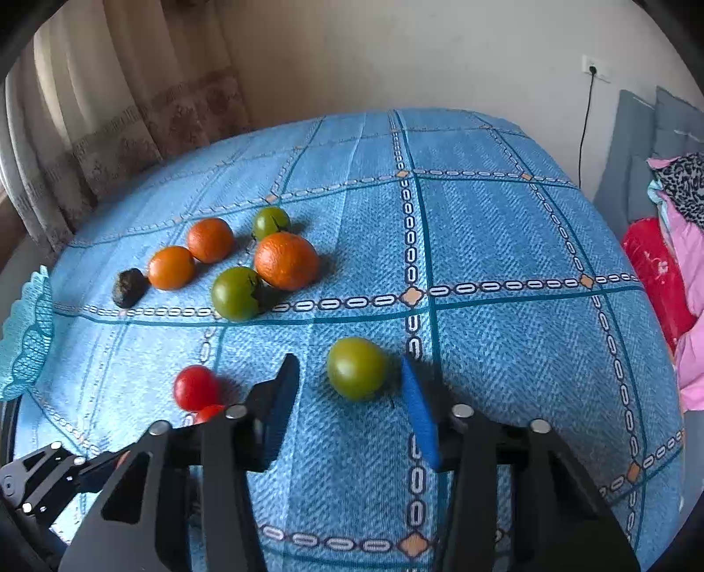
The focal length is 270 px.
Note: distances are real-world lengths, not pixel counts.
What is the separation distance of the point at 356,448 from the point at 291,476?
0.03 meters

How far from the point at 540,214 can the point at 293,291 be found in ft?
0.65

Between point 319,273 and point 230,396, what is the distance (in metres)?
0.09

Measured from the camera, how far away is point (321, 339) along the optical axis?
0.14 meters

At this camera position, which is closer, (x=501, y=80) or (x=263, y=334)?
(x=263, y=334)

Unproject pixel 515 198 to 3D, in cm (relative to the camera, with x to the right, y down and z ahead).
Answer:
(13.8, -7.7, 18.7)

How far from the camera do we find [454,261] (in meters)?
0.16

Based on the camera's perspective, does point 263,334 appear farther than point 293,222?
No

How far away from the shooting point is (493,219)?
6.89 inches

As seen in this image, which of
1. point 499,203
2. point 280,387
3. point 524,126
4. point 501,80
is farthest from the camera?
point 524,126

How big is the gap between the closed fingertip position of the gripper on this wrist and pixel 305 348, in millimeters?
28

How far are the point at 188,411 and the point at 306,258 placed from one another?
11.0cm

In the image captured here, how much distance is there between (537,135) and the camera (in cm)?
80.8

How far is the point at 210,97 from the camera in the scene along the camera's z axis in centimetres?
72.7

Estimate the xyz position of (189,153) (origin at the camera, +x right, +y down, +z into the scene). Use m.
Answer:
(-0.335, -0.286, 0.440)

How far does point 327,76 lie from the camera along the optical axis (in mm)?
792

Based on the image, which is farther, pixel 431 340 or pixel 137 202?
pixel 137 202

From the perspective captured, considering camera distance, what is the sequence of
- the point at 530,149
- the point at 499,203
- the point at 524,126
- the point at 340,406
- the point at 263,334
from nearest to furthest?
the point at 340,406
the point at 263,334
the point at 499,203
the point at 530,149
the point at 524,126

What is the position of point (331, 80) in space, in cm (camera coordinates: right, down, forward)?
(-7.1, -80.1, 80.3)

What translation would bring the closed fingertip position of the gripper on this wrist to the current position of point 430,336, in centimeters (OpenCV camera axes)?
(4.0, -1.3, 0.2)

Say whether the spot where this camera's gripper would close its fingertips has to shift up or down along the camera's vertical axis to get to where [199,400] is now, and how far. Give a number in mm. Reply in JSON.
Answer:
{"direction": "down", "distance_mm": 20}

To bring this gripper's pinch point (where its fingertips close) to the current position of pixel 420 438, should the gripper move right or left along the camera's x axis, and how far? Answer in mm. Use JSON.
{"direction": "right", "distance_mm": 23}

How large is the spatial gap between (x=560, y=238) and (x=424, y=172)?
0.428ft

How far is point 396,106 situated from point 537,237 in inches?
38.52

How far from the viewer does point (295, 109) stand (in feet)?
2.98

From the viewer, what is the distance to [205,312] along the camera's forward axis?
17.3 centimetres

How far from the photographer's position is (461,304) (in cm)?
13.8
